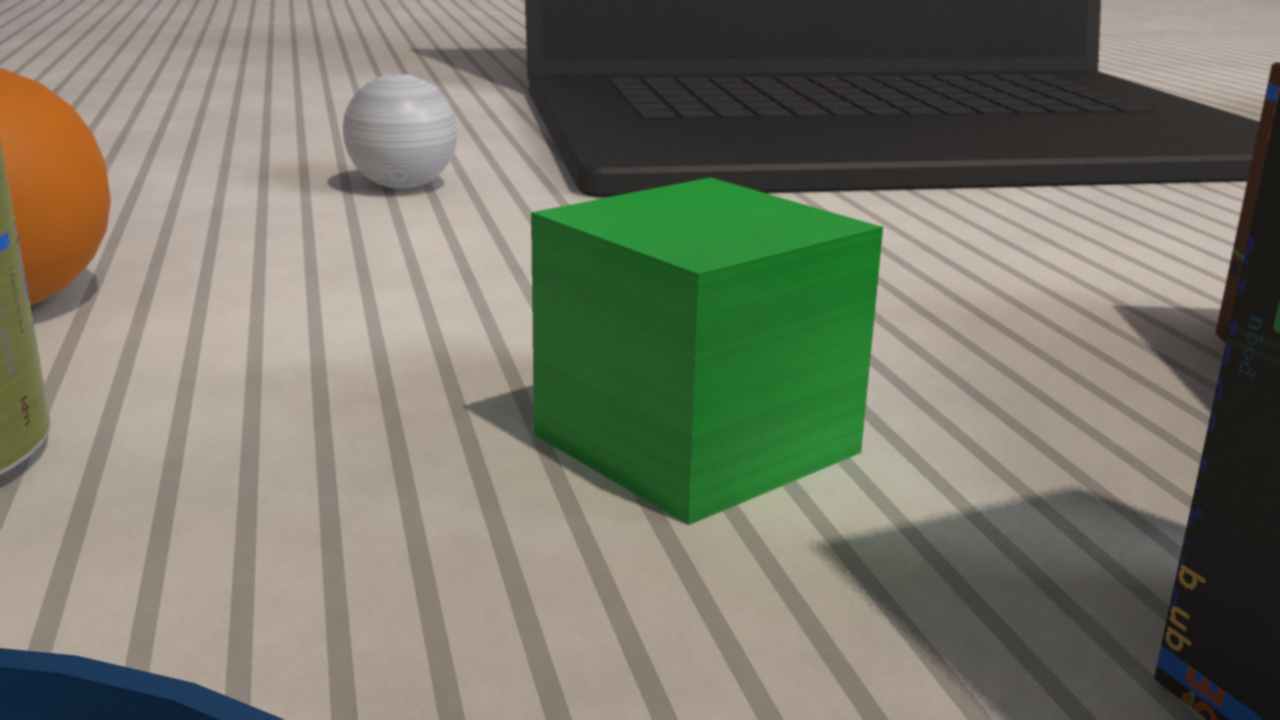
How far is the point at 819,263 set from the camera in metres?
0.252

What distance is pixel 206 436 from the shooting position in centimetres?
28.3

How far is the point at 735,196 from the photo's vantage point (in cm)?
28.3

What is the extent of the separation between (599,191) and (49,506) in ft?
0.907

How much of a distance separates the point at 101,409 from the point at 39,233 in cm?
6.4

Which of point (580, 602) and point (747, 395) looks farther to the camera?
point (747, 395)

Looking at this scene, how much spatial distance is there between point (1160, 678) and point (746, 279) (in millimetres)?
101

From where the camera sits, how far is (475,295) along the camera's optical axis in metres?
0.378

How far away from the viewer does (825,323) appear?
25.9cm

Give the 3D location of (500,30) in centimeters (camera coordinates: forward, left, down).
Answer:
(95.9, 10.9, -25.7)

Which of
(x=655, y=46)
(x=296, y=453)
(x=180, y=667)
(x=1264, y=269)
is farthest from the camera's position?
(x=655, y=46)

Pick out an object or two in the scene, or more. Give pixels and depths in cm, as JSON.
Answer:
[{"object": "laptop", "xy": [858, 98], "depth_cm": 63.7}, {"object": "cube", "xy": [702, 340], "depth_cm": 23.6}]

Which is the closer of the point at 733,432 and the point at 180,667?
the point at 180,667

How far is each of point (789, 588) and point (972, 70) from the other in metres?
0.579

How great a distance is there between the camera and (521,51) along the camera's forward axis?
857mm

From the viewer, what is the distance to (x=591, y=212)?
26.8 centimetres

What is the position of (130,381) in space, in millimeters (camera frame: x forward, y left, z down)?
(312, 129, 5)

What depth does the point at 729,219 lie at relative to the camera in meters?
0.265
